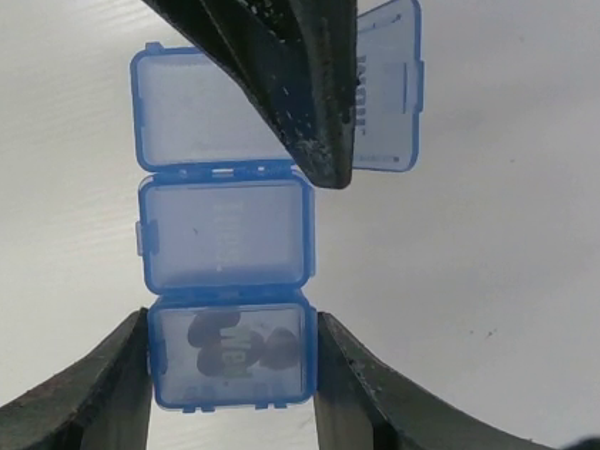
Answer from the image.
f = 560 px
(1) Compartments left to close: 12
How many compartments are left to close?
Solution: There are 12 compartments left to close.
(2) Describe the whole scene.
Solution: Translucent blue plastic compartments with lettering on their lids sit over a plain, pale surface. Two dark gripper fingers at the bottom hold the nearest compartment, which has some dark round shapes inside. Another dark, pointed object reaches in from the top and covers part of the other compartments.
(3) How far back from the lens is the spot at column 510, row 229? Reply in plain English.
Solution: Around 29.0 cm.
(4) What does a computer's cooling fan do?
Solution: It moves air to carry heat away from the computer's parts.
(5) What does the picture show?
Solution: A gripper holds one of several translucent blue plastic compartments above a pale surface.
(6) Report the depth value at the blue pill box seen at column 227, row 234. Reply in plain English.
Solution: Roughly 12.4 cm from the viewpoint.
